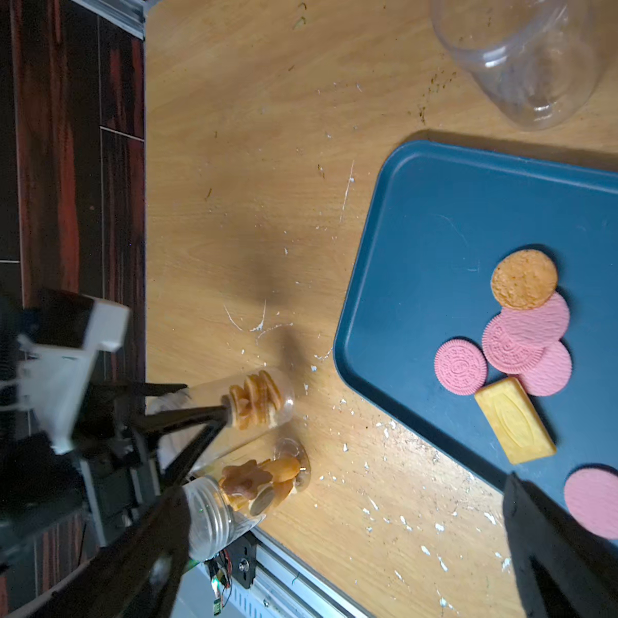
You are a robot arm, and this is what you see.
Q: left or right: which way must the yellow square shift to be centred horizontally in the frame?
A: left
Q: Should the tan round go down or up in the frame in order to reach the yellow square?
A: down
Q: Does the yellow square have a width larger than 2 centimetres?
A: Yes.
